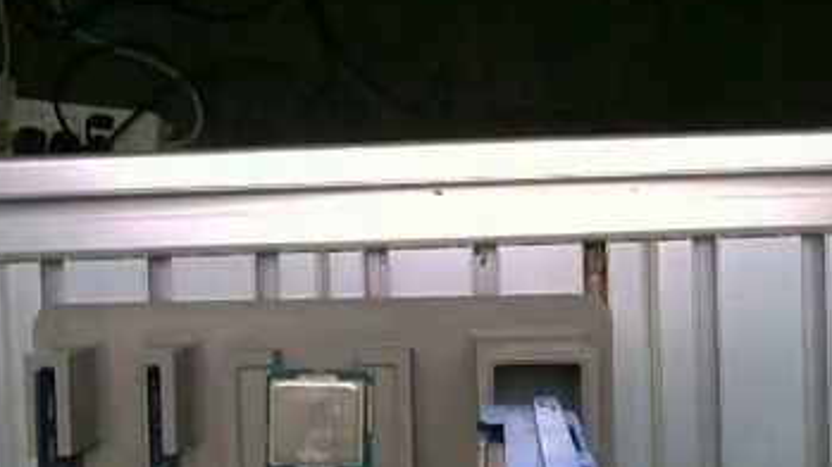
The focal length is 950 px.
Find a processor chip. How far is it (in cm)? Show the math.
Location: (318, 411)
Opposite edges: (268, 422), (368, 425)
Size in pixels = sqrt((368 - 268)**2 + (425 - 422)**2) = 100 px
True size ~ 3.5 cm
Depth = focal length * true size / size in pixels = 950 * 3.5 / 100 = 33.2 cm
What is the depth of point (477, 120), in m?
1.18
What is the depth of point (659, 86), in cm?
118.0
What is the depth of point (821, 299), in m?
0.35
